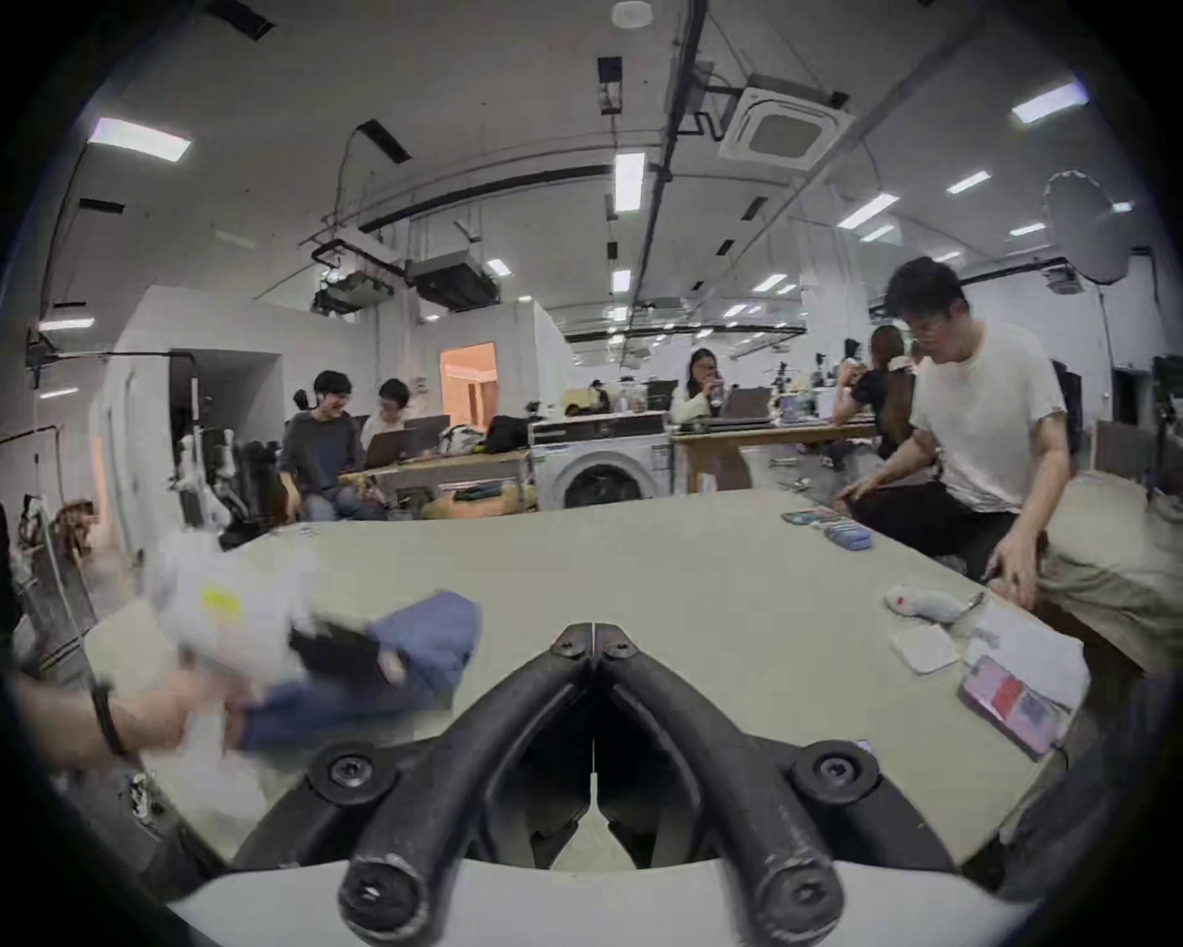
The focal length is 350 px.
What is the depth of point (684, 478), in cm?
151.7
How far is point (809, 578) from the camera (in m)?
0.524
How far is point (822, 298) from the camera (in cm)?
492.6
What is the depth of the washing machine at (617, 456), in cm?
151.8
